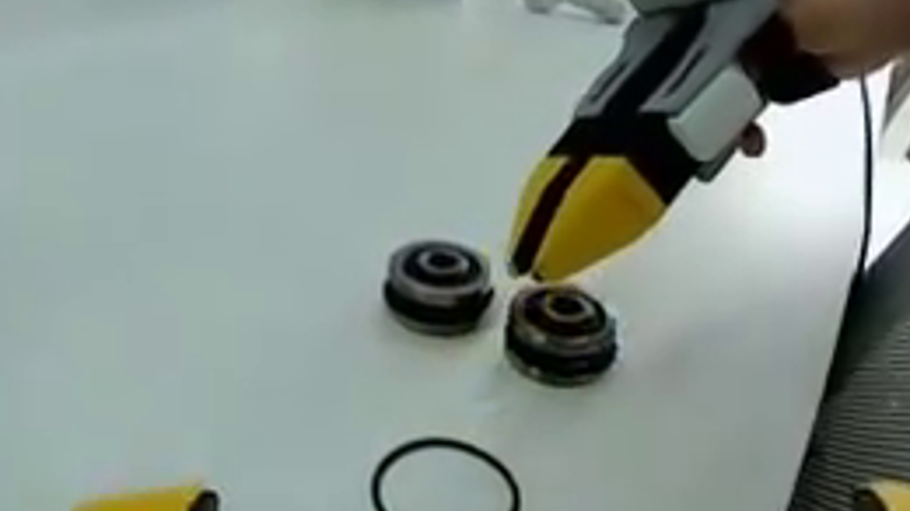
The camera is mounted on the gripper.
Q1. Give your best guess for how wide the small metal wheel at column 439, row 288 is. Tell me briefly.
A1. It's about 42 millimeters across.

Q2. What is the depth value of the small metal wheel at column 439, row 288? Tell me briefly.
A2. Approximately 275 millimeters.

